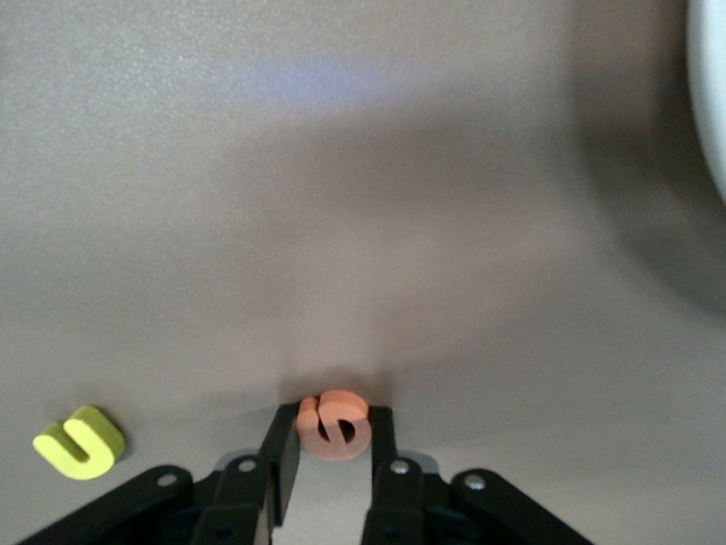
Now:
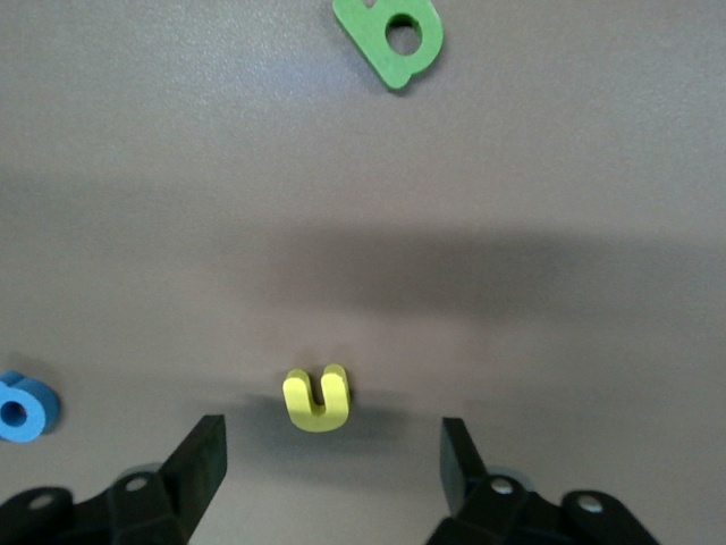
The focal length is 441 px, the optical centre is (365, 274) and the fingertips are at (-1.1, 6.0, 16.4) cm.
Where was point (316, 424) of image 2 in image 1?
[88, 470]
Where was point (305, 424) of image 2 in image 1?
[78, 473]
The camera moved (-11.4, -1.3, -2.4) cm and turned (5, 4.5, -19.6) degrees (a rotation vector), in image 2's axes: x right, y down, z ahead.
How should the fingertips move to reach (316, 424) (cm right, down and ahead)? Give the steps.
In image 1: (88, 470)
Lens distortion: small
Corrected for the turn = (88, 470) rotated by (-5, -4.5, 19.6) degrees = (-36, 408)
Parallax in x = -36 - 316 = -352 px
Pixels from centre = -36 - 365 = -401 px
Depth = (focal length * move right - pixels from centre * move ahead) / parallax = (441 * (-11.4) - (-401) * (-2.4)) / (-352) = (-5027.4 - 962.4) / (-352) = -5989.8 / (-352) = 17.0 cm
Right of the camera = (x - centre x) * depth / focal length = (316 - 365) * 17.0 / 441 = -1.9 cm
Down from the camera = (y - centre y) * depth / focal length = (424 - 274) * 17.0 / 441 = 5.8 cm
From the fingertips = (right, down, depth) - fingertips = (-1.9, 5.8, 17.0) - (-1.1, 6.0, 16.4) = (-0.8, -0.2, 0.6) cm
Between the fingers? maybe
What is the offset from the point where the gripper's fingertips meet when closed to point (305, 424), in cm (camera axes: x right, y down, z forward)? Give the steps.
In image 1: (78, 473)
Lens distortion: small
Corrected for the turn = (78, 473) rotated by (-5, -4.5, 19.6) degrees = (-49, 408)
Parallax in x = -49 - 305 = -354 px
Pixels from centre = -49 - 365 = -414 px
Depth = (focal length * move right - pixels from centre * move ahead) / parallax = (441 * (-11.4) - (-414) * (-2.4)) / (-354) = (-5027.4 - 993.6) / (-354) = -6021 / (-354) = 17.0 cm
Right of the camera = (x - centre x) * depth / focal length = (305 - 365) * 17.0 / 441 = -2.3 cm
Down from the camera = (y - centre y) * depth / focal length = (424 - 274) * 17.0 / 441 = 5.8 cm
From the fingertips = (right, down, depth) - fingertips = (-2.3, 5.8, 17.0) - (-1.1, 6.0, 16.4) = (-1.2, -0.2, 0.6) cm
Between the fingers? maybe
